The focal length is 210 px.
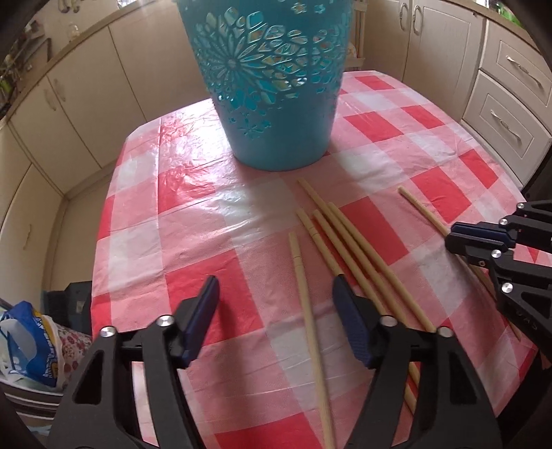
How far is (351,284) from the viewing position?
123 mm

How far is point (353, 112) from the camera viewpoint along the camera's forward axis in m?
0.228

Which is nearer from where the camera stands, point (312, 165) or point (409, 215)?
point (409, 215)

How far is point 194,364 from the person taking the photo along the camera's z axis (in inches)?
3.92

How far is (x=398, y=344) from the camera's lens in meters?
0.058

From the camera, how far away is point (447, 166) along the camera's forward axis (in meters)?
0.171

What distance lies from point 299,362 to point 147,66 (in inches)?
40.43

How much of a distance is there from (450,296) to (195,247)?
0.188 m

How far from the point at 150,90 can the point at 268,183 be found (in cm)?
91.8

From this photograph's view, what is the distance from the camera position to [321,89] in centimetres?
11.9

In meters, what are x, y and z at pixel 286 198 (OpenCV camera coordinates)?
(0.010, -0.020, 0.163)

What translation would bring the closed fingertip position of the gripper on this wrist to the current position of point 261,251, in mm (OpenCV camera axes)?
(-8, -17, 9)

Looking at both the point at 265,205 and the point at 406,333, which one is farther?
the point at 265,205

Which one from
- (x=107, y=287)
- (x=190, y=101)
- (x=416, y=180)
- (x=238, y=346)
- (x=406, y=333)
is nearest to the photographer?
(x=406, y=333)

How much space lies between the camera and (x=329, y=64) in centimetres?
10.4

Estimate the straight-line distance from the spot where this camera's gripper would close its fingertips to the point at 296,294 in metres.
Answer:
0.018

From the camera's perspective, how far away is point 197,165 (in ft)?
0.631

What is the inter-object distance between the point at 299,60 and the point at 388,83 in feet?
1.032

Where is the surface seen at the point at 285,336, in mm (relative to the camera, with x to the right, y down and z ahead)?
(6, 63, 109)

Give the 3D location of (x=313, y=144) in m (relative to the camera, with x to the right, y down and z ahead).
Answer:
(0.032, -0.066, 0.164)

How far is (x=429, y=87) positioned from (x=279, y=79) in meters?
0.866

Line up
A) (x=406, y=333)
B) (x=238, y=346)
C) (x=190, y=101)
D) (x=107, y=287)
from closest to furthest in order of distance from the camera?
(x=406, y=333) → (x=238, y=346) → (x=107, y=287) → (x=190, y=101)

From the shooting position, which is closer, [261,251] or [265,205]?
[261,251]

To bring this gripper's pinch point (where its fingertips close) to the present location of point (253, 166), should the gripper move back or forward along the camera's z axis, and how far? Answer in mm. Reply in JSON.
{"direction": "forward", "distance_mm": 52}

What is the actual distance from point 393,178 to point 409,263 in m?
0.081

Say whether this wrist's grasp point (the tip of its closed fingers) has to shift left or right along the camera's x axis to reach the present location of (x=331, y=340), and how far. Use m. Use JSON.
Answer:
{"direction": "right", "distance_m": 0.033}

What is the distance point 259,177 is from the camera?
178 mm
